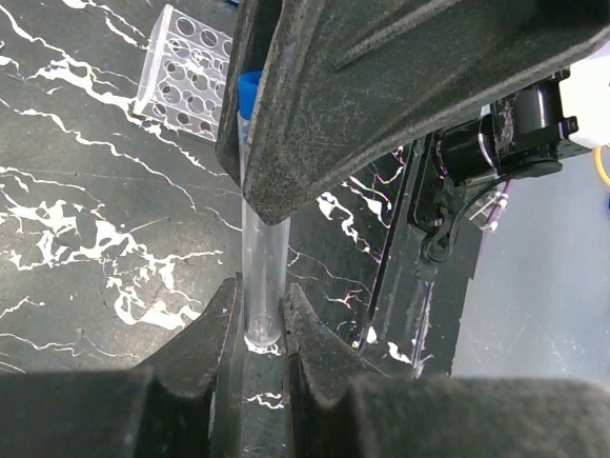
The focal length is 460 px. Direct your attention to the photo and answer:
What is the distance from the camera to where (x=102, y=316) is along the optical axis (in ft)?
0.966

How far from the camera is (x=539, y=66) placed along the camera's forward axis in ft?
0.307

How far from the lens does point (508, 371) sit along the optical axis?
1.776 feet

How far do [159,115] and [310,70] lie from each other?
28.3cm

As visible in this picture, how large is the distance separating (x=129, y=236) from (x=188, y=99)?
118 mm

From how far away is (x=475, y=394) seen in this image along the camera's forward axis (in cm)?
3.3

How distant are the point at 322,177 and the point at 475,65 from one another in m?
0.039

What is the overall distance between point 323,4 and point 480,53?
0.124 ft

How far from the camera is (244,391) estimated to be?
34.6 cm

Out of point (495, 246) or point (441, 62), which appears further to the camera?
point (495, 246)

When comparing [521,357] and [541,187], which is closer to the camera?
[521,357]

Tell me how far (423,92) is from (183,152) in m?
0.278

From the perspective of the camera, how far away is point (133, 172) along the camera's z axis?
1.058 ft

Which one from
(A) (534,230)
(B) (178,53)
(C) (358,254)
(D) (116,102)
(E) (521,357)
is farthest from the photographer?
(A) (534,230)

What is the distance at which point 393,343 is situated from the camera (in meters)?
0.444

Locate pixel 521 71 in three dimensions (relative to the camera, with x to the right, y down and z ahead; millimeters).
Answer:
(43, -32, 94)

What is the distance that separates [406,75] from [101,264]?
0.870 feet

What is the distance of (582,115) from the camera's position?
1.259 ft

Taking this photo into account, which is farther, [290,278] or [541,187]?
[541,187]

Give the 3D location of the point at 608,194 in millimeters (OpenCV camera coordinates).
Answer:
(489, -56, 769)

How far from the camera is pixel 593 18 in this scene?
91 mm

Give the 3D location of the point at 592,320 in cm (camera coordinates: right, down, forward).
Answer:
(41.0, 13.1, 67.5)

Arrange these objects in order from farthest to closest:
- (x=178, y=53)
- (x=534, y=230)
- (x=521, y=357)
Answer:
(x=534, y=230)
(x=521, y=357)
(x=178, y=53)
